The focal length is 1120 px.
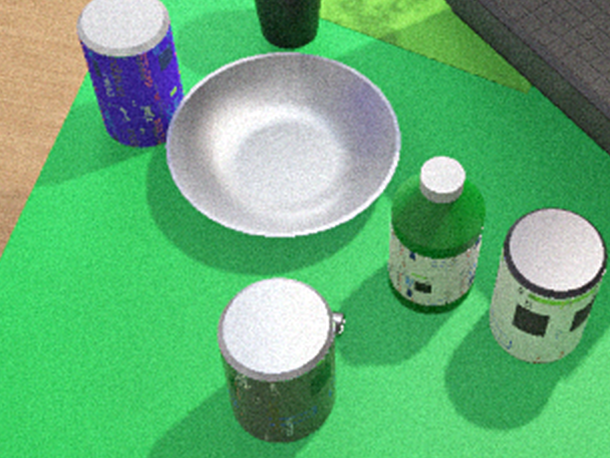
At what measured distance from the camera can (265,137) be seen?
960 millimetres

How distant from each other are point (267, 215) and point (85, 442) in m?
0.213

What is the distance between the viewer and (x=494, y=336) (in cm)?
85.0

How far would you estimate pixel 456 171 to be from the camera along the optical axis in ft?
2.527

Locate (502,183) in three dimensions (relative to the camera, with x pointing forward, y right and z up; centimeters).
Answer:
(93.2, 16.4, 3.7)

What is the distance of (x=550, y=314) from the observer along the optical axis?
773 mm

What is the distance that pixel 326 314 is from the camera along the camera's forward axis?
751 mm

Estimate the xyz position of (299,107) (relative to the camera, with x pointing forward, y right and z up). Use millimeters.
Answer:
(973, -4, 103)

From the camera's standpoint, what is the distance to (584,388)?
831 millimetres

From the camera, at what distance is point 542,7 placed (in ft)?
3.347

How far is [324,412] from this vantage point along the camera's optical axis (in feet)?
2.656
